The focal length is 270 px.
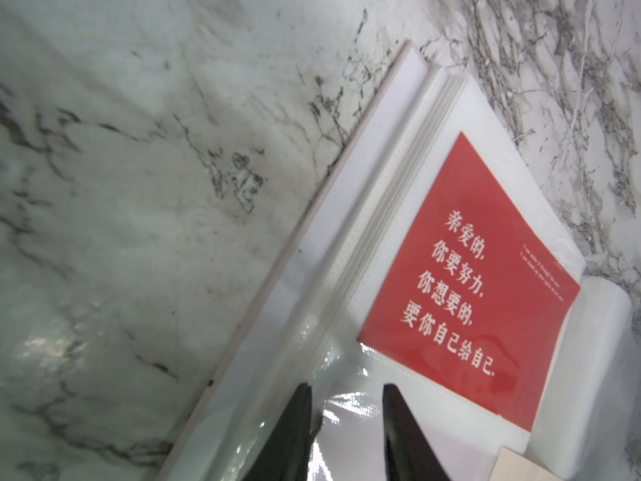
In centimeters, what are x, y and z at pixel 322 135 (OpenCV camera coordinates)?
(0.1, -3.7, 10.3)

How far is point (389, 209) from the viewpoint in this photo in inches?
4.32

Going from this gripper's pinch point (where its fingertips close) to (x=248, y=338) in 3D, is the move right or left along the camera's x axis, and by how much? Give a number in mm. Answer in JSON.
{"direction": "left", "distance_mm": 33}

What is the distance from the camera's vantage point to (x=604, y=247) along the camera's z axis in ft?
0.674

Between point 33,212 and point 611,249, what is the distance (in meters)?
0.352

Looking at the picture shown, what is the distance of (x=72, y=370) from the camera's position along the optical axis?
77 mm

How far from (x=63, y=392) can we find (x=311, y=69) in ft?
0.389

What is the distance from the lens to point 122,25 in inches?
3.08

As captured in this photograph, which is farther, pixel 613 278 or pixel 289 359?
pixel 613 278

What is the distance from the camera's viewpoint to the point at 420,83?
0.118 metres

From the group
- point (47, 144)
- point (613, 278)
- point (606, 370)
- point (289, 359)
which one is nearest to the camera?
point (47, 144)

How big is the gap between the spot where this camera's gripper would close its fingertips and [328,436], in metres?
0.021

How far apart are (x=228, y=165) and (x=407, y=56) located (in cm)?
8.8

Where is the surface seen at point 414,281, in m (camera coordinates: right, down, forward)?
(0.041, 0.017, 0.113)

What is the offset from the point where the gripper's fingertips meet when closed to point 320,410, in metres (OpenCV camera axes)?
(-0.008, 0.008, 0.007)

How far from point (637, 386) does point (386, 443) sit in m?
0.370

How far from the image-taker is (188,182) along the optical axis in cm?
8.6

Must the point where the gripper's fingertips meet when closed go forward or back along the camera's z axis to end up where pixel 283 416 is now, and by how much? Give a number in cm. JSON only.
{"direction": "back", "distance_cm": 1.7}

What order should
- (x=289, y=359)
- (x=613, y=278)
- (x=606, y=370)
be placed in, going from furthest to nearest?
(x=613, y=278) → (x=606, y=370) → (x=289, y=359)

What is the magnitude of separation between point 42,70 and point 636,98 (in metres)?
0.382

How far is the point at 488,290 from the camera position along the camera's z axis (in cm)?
13.2

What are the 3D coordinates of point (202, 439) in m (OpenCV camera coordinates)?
(-0.038, 0.060, 0.089)

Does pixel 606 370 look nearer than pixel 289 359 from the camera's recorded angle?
No

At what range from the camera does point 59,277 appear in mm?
75

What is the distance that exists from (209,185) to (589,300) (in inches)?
9.52

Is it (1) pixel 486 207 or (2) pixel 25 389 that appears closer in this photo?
(2) pixel 25 389

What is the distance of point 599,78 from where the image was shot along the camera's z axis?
188 mm
